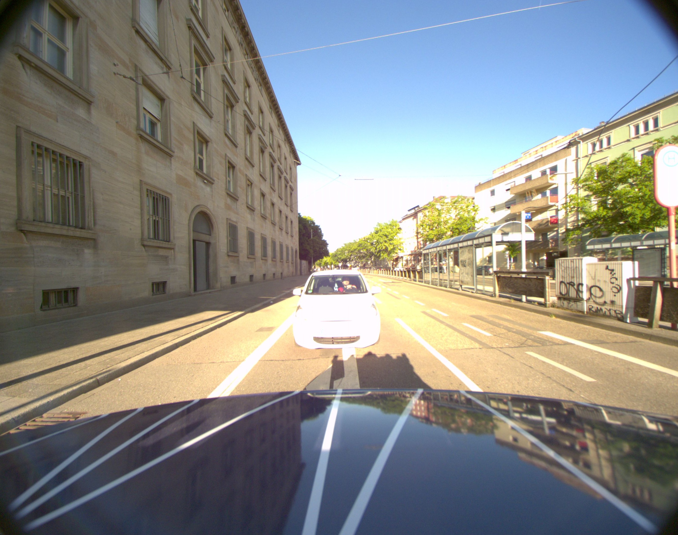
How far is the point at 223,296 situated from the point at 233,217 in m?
6.33

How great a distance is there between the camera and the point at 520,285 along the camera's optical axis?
806cm

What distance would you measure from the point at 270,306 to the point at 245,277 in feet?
27.9

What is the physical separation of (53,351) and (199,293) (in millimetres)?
8129

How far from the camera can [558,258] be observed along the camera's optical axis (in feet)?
114

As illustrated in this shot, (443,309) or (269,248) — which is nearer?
(443,309)

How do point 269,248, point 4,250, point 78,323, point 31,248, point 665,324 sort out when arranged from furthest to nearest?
point 269,248, point 78,323, point 31,248, point 4,250, point 665,324

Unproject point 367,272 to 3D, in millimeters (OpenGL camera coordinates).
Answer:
(5389, -445, -46472)

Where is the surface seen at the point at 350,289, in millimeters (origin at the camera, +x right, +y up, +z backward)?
(257, -492, -6222)

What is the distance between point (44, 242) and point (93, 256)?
1.20 m

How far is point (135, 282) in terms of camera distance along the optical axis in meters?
8.62

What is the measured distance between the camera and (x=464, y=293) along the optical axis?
1205cm

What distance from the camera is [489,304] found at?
9072 millimetres

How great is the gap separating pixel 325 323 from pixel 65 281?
24.8 feet

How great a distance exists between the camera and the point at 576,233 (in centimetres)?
2325

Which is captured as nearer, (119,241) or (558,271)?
(558,271)

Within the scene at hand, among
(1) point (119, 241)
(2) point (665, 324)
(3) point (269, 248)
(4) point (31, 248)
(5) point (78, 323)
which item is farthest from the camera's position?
(3) point (269, 248)

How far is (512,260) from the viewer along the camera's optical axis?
3657 cm

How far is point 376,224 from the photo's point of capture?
2660 inches

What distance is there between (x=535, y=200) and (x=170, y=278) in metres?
40.4

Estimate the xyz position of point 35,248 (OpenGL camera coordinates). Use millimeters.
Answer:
(-7444, 526, -5818)

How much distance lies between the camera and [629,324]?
5190mm

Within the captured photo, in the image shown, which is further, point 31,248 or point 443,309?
point 443,309
